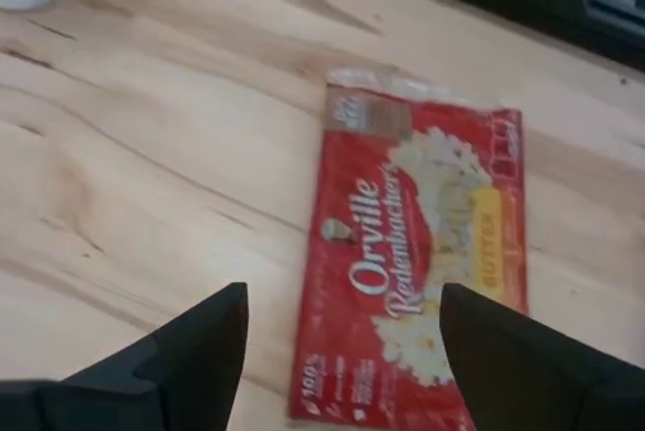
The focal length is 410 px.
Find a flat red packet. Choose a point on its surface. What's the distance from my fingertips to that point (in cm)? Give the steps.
Where the fingertips would meet: pixel (348, 300), depth ≈ 10.9 cm
Flat red packet: pixel (417, 242), depth ≈ 18.1 cm
Forward = object depth − fingertip depth = 18.1 − 10.9 = 7.2 cm
Right of the fingertips ≈ 3.7 cm
Down from the fingertips ≈ -1.3 cm
Total distance = √(forward² + right² + down²) = √(7.2² + 3.7² + (-1.3)²) = 8.2 cm
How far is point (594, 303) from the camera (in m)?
0.175
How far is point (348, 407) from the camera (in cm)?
15.8
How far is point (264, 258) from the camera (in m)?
0.180
